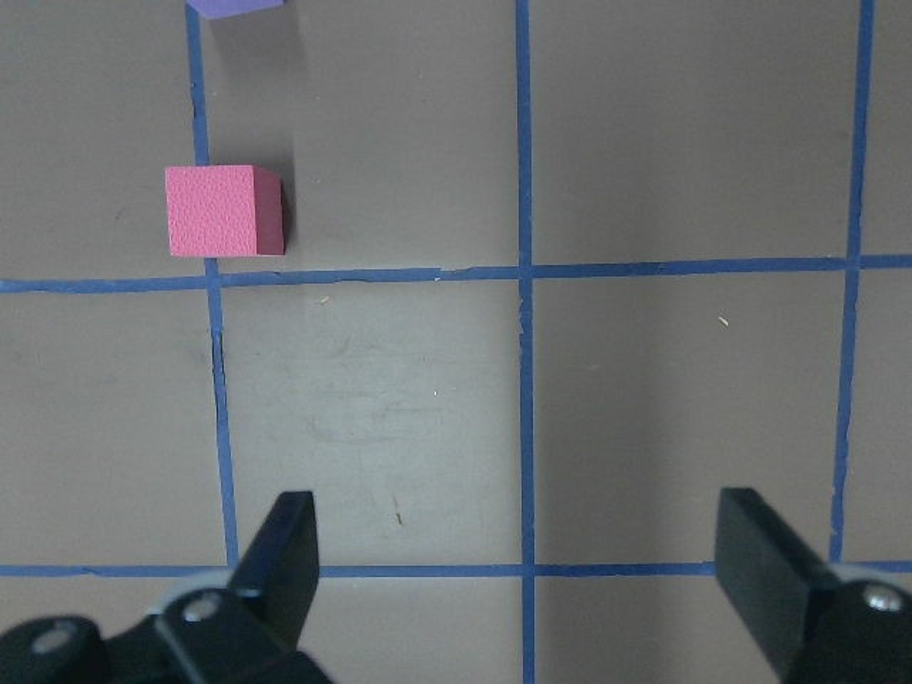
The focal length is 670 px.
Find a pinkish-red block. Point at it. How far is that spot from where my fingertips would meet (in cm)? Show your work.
Where the fingertips would meet: at (515, 501), depth ≈ 15.9 cm
Pinkish-red block: at (223, 207), depth ≈ 44.4 cm
Ahead = object depth - fingertip depth = 44.4 - 15.9 = 28.5 cm
Right of the fingertips ≈ -17.4 cm
Down from the fingertips ≈ -12.7 cm
Total distance = √(ahead² + right² + down²) = √(28.5² + (-17.4)² + (-12.7)²) = 35.7 cm
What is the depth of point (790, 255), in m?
0.49
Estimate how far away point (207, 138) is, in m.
0.49
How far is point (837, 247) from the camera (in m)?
0.49
